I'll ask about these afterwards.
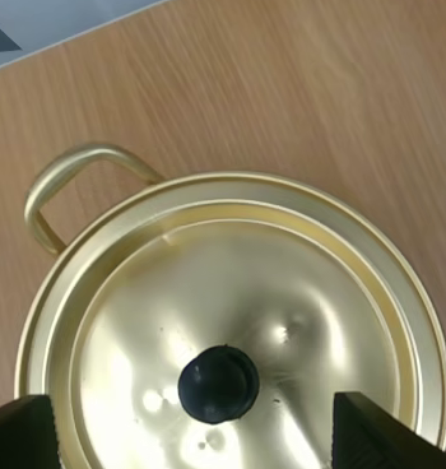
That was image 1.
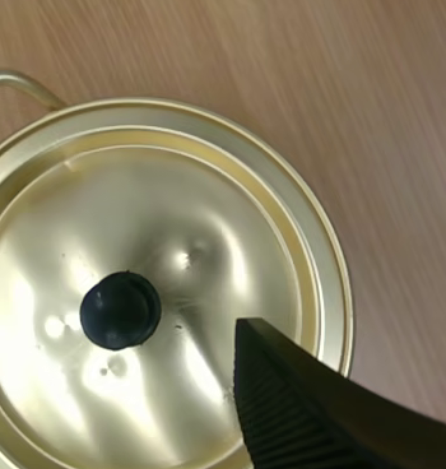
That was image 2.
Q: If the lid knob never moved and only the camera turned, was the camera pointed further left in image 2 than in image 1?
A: no
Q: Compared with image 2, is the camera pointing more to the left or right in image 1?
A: left
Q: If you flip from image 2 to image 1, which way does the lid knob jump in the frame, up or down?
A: down
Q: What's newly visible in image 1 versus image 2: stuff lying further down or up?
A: up
